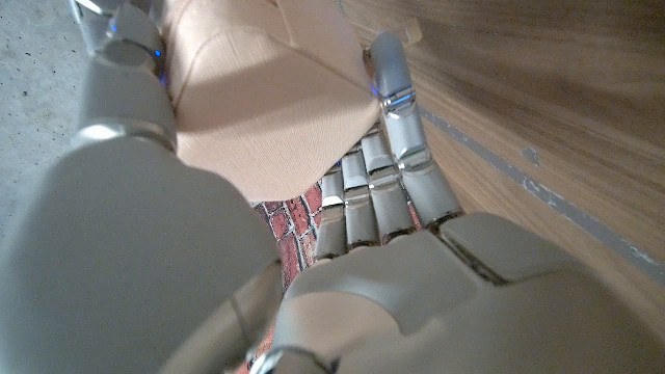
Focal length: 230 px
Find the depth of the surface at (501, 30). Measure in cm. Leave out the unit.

17.6

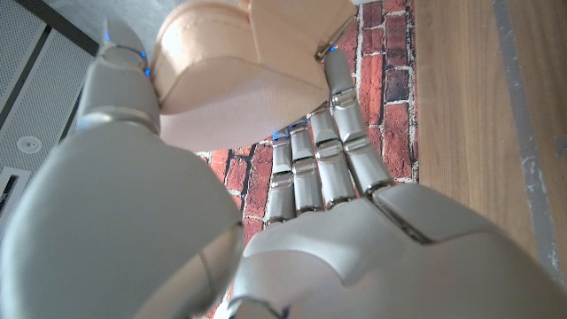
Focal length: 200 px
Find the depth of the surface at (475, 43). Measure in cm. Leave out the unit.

29.2

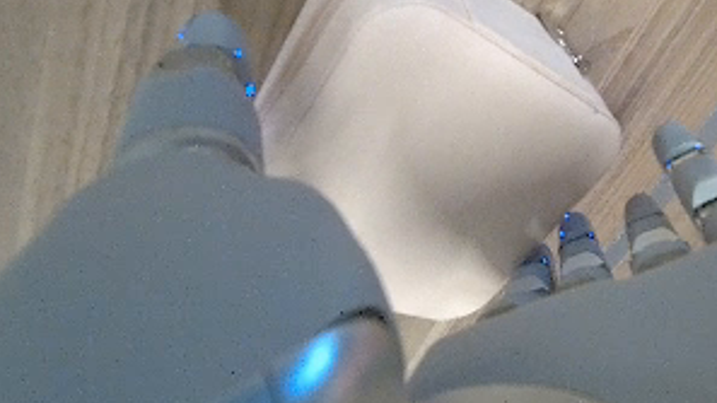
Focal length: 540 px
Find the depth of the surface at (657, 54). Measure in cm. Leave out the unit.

19.1

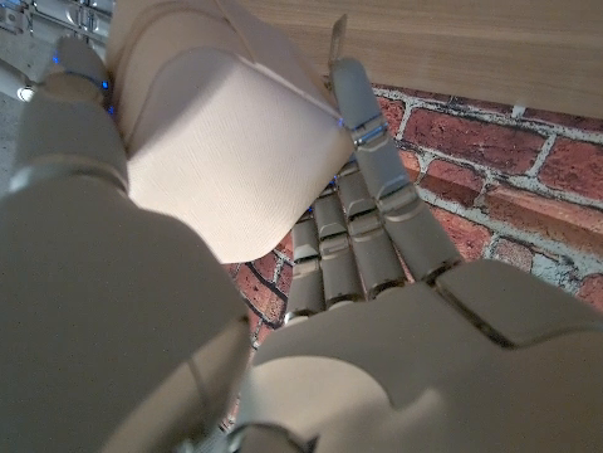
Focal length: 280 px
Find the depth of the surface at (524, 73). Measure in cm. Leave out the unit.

30.7

